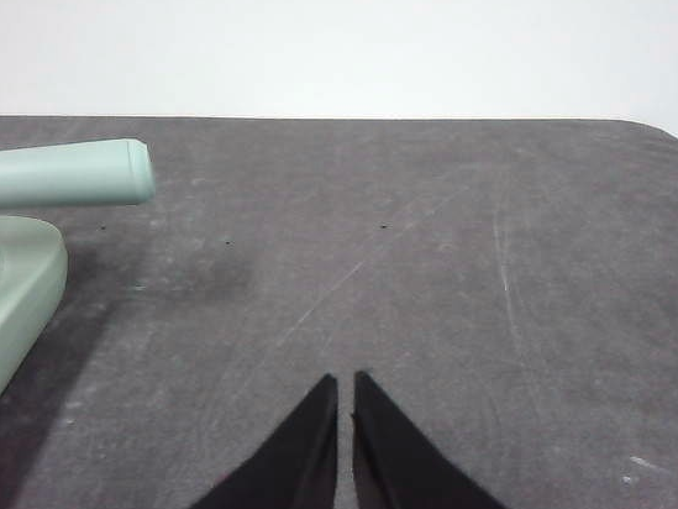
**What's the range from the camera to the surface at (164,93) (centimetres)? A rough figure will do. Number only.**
69

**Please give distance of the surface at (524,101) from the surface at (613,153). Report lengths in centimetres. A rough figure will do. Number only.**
14

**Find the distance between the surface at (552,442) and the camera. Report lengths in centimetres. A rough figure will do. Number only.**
27

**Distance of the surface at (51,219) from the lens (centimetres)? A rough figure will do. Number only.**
46

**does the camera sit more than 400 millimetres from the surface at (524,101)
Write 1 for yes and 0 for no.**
1

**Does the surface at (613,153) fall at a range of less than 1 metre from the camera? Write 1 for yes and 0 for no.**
1

